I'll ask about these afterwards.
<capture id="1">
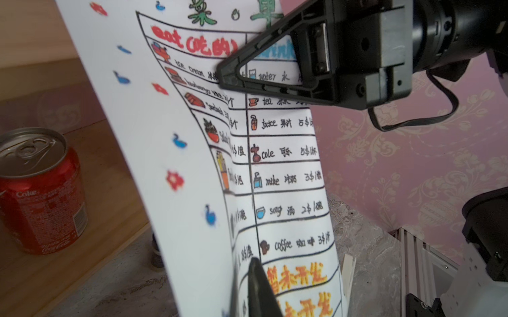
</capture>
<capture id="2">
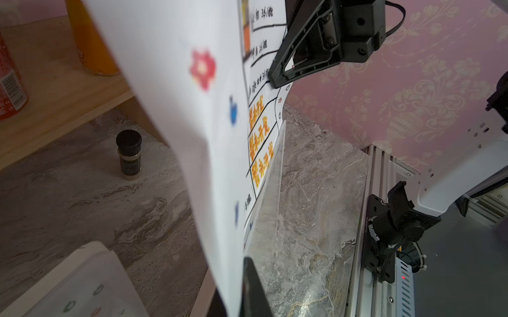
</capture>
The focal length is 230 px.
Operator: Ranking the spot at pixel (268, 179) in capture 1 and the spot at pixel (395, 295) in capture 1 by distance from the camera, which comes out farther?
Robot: the spot at pixel (395, 295) in capture 1
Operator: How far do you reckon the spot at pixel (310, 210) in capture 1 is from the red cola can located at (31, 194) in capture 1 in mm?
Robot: 217 mm
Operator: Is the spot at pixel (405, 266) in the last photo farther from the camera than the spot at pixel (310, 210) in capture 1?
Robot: yes
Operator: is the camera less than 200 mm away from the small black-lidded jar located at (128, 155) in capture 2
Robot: no
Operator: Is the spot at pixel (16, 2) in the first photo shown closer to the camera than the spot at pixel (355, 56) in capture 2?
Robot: yes
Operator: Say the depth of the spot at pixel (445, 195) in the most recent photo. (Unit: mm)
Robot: 420 mm
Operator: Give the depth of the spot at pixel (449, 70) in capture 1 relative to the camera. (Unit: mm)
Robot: 189 mm
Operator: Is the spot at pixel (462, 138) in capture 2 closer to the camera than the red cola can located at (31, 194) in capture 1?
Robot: no
